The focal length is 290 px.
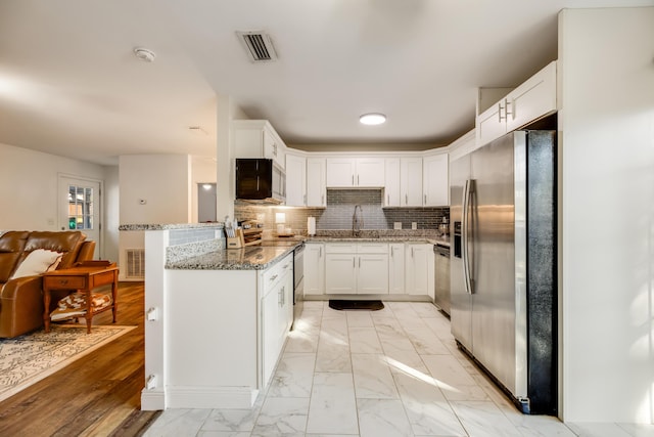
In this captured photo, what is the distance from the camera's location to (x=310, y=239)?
4270 millimetres

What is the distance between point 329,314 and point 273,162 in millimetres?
1973

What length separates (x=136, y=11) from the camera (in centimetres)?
184

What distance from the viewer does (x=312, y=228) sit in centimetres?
475

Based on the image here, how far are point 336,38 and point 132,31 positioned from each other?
143cm

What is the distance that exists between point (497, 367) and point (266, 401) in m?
1.55

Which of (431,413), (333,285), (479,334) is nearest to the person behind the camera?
(431,413)

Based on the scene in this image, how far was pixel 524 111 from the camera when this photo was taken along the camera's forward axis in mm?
2113

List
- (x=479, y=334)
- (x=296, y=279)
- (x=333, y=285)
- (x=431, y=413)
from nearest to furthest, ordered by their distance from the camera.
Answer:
(x=431, y=413)
(x=479, y=334)
(x=296, y=279)
(x=333, y=285)

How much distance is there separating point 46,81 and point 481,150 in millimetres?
3943

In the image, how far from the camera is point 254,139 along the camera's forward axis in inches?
124

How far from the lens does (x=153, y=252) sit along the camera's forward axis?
1770 millimetres

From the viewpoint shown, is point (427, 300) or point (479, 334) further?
point (427, 300)

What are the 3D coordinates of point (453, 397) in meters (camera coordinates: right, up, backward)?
(0.83, -1.18, -1.92)

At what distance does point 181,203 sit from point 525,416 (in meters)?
6.10

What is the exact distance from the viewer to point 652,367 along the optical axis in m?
1.66

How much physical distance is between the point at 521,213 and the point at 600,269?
20.6 inches

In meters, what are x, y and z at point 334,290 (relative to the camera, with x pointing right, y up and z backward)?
(0.11, -1.04, -4.23)

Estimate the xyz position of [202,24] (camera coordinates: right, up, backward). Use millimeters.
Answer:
(-821, 1284, -1932)

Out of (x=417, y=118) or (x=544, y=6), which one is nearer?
(x=544, y=6)

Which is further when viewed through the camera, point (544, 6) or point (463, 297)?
point (463, 297)

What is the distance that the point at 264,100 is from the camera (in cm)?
315

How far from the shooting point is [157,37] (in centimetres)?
211
